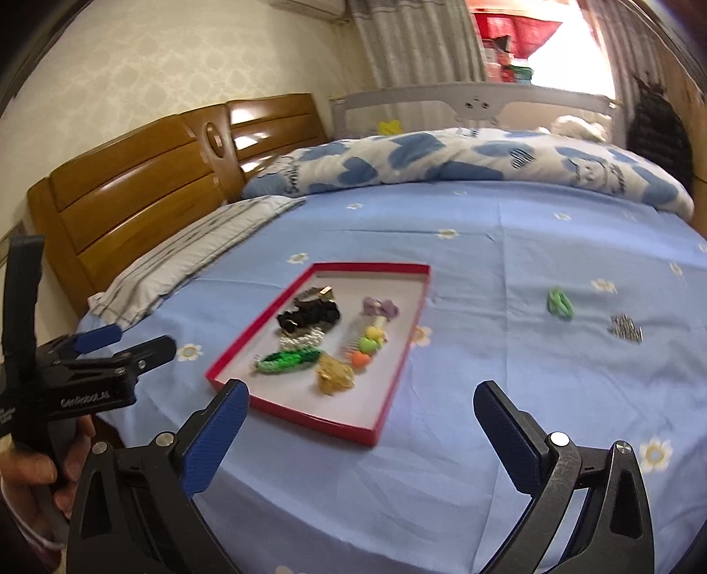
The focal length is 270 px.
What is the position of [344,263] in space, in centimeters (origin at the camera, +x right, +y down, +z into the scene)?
(-2.6, -7.0, 47.1)

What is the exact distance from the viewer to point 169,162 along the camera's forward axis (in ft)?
2.634

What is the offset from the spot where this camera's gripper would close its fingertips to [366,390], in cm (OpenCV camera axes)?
(0.6, 5.2, 14.1)

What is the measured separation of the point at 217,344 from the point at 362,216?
49.3 centimetres

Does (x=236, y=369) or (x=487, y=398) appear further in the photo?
(x=236, y=369)

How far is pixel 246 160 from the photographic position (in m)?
1.136

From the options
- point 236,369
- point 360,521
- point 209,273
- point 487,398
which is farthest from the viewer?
point 209,273

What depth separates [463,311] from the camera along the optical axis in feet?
1.131

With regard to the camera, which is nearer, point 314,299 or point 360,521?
point 360,521

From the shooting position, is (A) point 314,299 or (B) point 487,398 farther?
(A) point 314,299

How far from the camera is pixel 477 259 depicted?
439 mm

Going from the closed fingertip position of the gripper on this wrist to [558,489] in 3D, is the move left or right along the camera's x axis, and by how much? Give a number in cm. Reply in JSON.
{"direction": "right", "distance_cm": 4.9}

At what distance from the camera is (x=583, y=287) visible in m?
0.322

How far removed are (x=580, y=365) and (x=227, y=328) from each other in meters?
0.497

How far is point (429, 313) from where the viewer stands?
1.170 feet

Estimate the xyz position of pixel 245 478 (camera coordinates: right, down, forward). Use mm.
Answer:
(-102, 156, 191)

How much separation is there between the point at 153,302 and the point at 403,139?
3.184ft

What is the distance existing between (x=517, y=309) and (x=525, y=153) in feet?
2.415

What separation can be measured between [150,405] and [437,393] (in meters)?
0.367

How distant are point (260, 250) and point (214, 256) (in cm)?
14.4

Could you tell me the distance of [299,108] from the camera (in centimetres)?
138.4

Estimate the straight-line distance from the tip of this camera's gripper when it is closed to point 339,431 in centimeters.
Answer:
11.3

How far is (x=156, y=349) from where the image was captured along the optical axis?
146mm

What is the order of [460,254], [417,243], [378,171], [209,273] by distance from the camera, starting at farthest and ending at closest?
[378,171], [209,273], [417,243], [460,254]

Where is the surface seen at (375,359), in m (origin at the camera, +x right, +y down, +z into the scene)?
(0.018, 0.062, 0.304)

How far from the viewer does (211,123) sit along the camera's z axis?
92.6 cm

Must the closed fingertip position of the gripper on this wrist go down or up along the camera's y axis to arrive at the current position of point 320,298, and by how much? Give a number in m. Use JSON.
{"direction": "up", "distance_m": 0.044}
